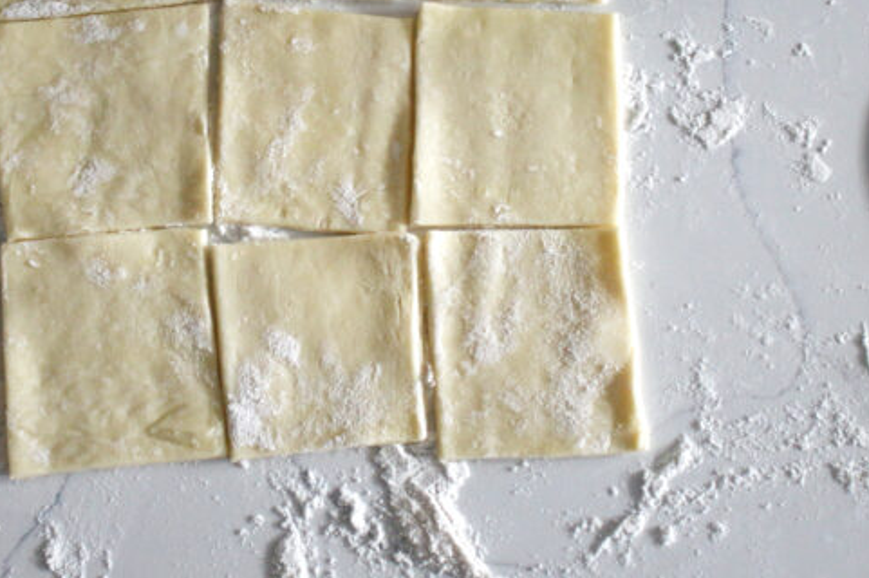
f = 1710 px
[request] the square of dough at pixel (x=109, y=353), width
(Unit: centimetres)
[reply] 7.3 centimetres
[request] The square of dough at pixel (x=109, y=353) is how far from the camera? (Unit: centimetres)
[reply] 54.0 centimetres
